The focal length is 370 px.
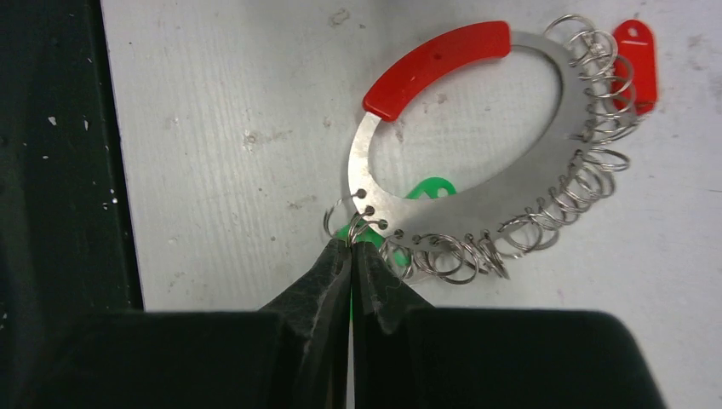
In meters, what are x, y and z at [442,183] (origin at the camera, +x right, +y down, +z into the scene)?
(0.040, -0.010, 0.176)

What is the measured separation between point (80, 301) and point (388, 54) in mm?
181

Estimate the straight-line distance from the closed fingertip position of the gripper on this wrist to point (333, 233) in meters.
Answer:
0.025

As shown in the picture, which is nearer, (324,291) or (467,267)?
(324,291)

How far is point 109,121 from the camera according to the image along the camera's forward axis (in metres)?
0.168

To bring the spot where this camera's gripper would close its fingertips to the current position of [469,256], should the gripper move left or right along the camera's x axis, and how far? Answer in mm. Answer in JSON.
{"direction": "right", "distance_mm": 55}

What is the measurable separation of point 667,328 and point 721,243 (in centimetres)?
5.2

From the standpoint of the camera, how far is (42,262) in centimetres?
16.2

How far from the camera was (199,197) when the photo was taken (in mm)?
169

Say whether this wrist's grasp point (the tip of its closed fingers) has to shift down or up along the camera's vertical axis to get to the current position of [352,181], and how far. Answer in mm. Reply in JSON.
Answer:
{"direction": "up", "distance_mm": 28}

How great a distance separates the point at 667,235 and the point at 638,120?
0.060 metres

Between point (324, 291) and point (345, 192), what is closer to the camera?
point (324, 291)

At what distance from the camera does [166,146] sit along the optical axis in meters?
0.169

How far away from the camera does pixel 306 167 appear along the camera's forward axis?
173 mm

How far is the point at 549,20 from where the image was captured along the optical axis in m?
0.185

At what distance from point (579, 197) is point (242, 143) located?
16.5 centimetres

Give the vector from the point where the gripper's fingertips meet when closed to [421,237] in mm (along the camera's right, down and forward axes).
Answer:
(32, -3, 21)

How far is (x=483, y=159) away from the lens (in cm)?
17.9

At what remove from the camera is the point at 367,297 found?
0.289ft

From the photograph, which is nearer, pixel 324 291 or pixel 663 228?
pixel 324 291

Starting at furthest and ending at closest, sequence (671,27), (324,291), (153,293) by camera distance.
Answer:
(671,27) > (153,293) > (324,291)

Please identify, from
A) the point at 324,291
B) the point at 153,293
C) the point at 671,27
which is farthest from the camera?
the point at 671,27

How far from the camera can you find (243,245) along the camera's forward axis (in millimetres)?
169

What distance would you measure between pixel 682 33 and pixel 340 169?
0.191 meters

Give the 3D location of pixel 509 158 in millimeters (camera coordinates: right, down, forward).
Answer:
(74, -22, 180)

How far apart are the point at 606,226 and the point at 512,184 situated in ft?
0.177

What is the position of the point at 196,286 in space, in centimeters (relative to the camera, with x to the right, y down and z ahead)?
(-7.4, 3.8, 16.7)
